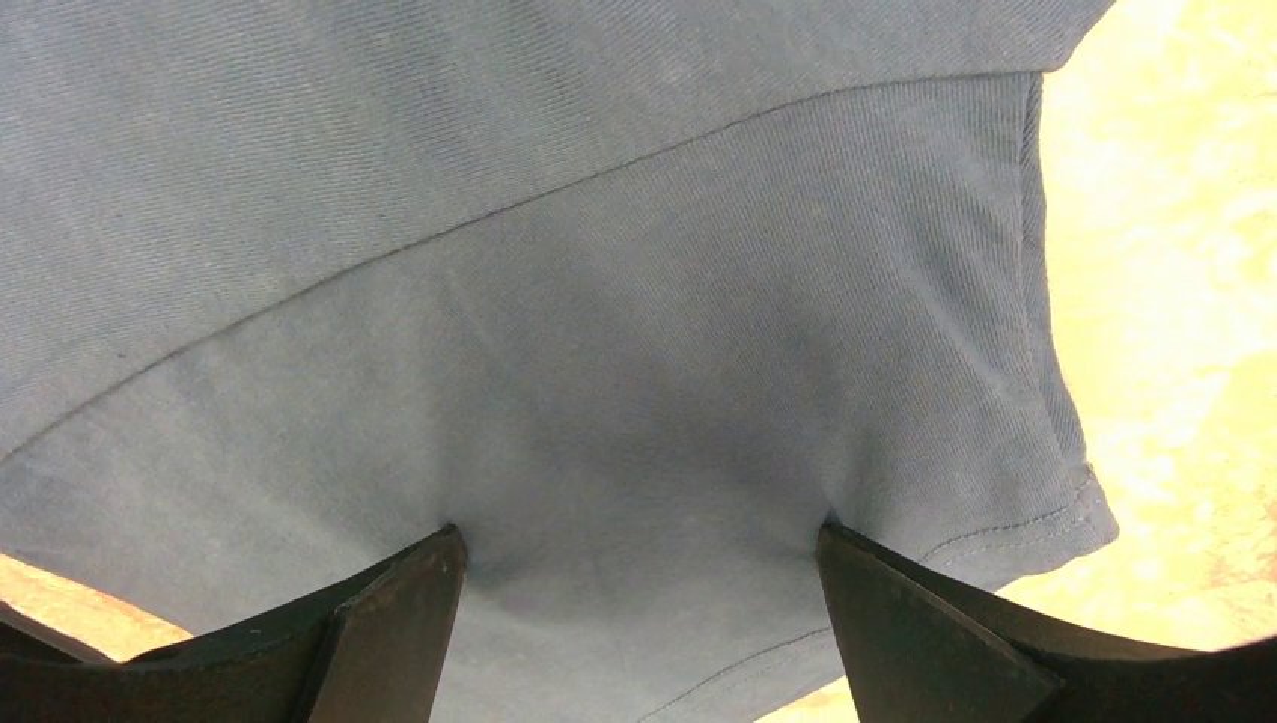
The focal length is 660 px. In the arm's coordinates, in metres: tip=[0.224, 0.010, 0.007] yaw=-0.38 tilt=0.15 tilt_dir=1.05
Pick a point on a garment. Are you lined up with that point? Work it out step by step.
Garment: at (560, 274)
Going straight down, the gripper lands at: (639, 529)
Gap right in the picture ≈ -0.013 m
Gap up in the picture ≈ 0.063 m
Picture right, in the arm's axes = (cos(yaw), sin(yaw)) = (cos(-0.38), sin(-0.38)) = (0.929, -0.371)
Picture up, in the arm's axes = (-sin(yaw), cos(yaw)) = (0.371, 0.929)
Move = gap right × picture right + gap up × picture up = -0.013 × (0.929, -0.371) + 0.063 × (0.371, 0.929) = (0.011, 0.063) m
Target = tip + move = (0.224, 0.010) + (0.011, 0.063) = (0.235, 0.073) m
Length of the move = √(0.011² + 0.063²) = 0.064 m
Lined up (within 0.02 m)? 0.064 ≥ 0.02, so no
